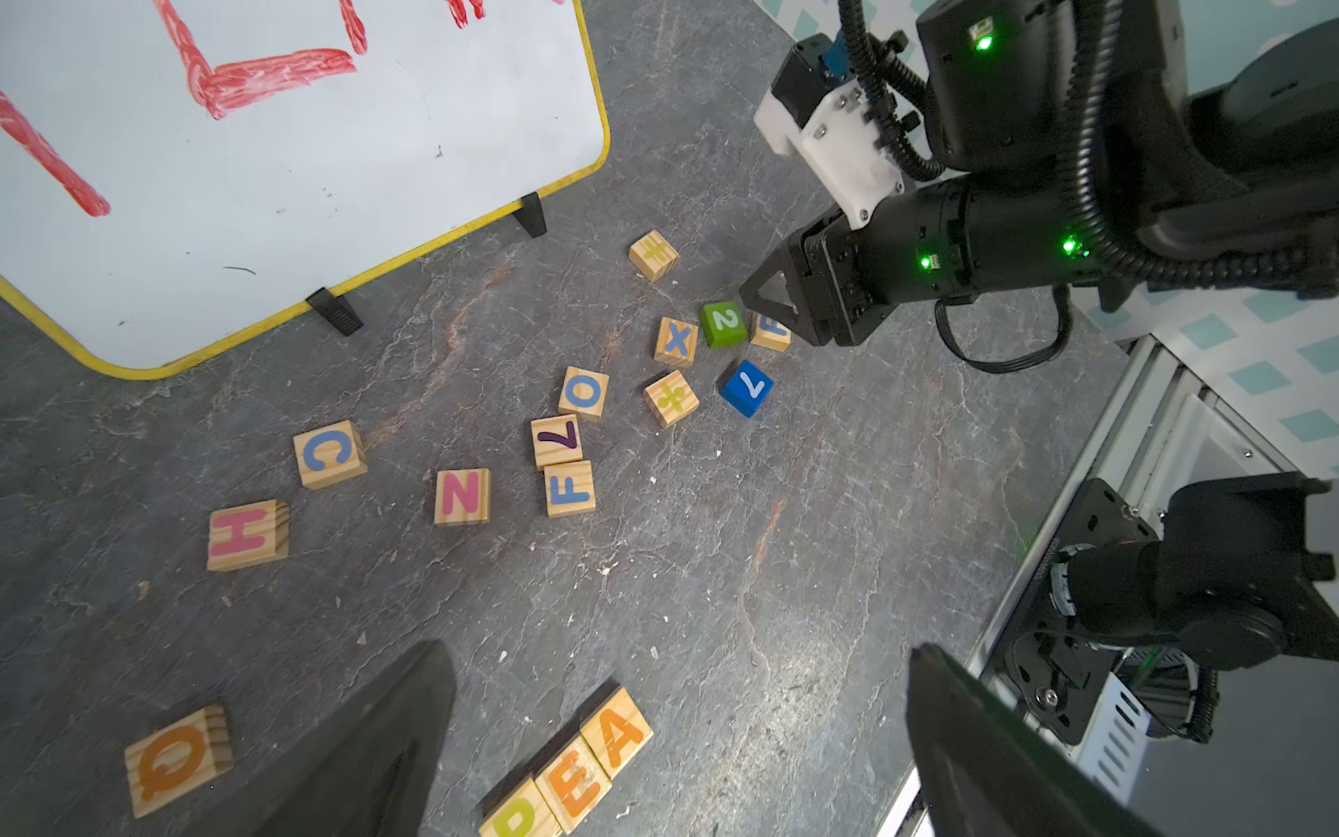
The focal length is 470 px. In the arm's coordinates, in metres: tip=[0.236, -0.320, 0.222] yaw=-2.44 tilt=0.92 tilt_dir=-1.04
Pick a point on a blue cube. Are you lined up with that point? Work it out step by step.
Blue cube: at (746, 390)
Going straight down, the gripper lands at: (599, 647)
Offset right in the picture ~ 0.098 m
Offset up in the picture ~ 0.164 m
Picture right, in the arm's axes = (cos(yaw), sin(yaw)) = (cos(-2.44), sin(-2.44)) = (-0.764, -0.645)
Picture up, in the arm's axes = (-sin(yaw), cos(yaw)) = (0.645, -0.764)
Move = offset right * picture right + offset up * picture up = 0.098 * (-0.764, -0.645) + 0.164 * (0.645, -0.764) = (0.031, -0.189) m
Target = tip + move = (0.236, -0.320) + (0.031, -0.189) = (0.267, -0.509) m
Length of the move = sqrt(0.031**2 + (-0.189)**2) = 0.192 m
Lined up (within 0.02 m)? 0.192 >= 0.02, so no
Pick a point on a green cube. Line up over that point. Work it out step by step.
Green cube: at (722, 318)
Going straight down, the gripper lands at: (599, 647)
Offset right in the picture ~ 0.081 m
Offset up in the picture ~ 0.222 m
Picture right, in the arm's axes = (cos(yaw), sin(yaw)) = (cos(-2.44), sin(-2.44)) = (-0.764, -0.645)
Picture up, in the arm's axes = (-sin(yaw), cos(yaw)) = (0.645, -0.764)
Move = offset right * picture right + offset up * picture up = 0.081 * (-0.764, -0.645) + 0.222 * (0.645, -0.764) = (0.081, -0.222) m
Target = tip + move = (0.236, -0.320) + (0.081, -0.222) = (0.317, -0.542) m
Length of the move = sqrt(0.081**2 + (-0.222)**2) = 0.236 m
Lined up before the move (within 0.02 m)? 0.236 >= 0.02, so no
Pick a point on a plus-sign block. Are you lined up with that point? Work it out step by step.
Plus-sign block: at (653, 254)
Going straight down, the gripper lands at: (599, 647)
Offset right in the picture ~ 0.024 m
Offset up in the picture ~ 0.272 m
Picture right, in the arm's axes = (cos(yaw), sin(yaw)) = (cos(-2.44), sin(-2.44)) = (-0.764, -0.645)
Picture up, in the arm's axes = (-sin(yaw), cos(yaw)) = (0.645, -0.764)
Move = offset right * picture right + offset up * picture up = 0.024 * (-0.764, -0.645) + 0.272 * (0.645, -0.764) = (0.157, -0.223) m
Target = tip + move = (0.236, -0.320) + (0.157, -0.223) = (0.393, -0.543) m
Length of the move = sqrt(0.157**2 + (-0.223)**2) = 0.273 m
Lined up (within 0.02 m)? 0.273 >= 0.02, so no
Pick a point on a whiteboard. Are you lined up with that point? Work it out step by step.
Whiteboard: at (272, 146)
Going straight down, the gripper lands at: (599, 647)
Offset right in the picture ~ -0.203 m
Offset up in the picture ~ 0.236 m
Picture right, in the arm's axes = (cos(yaw), sin(yaw)) = (cos(-2.44), sin(-2.44)) = (-0.764, -0.645)
Picture up, in the arm's axes = (-sin(yaw), cos(yaw)) = (0.645, -0.764)
Move = offset right * picture right + offset up * picture up = -0.203 * (-0.764, -0.645) + 0.236 * (0.645, -0.764) = (0.307, -0.049) m
Target = tip + move = (0.236, -0.320) + (0.307, -0.049) = (0.543, -0.369) m
Length of the move = sqrt(0.307**2 + (-0.049)**2) = 0.311 m
Lined up (within 0.02 m)? 0.311 >= 0.02, so no
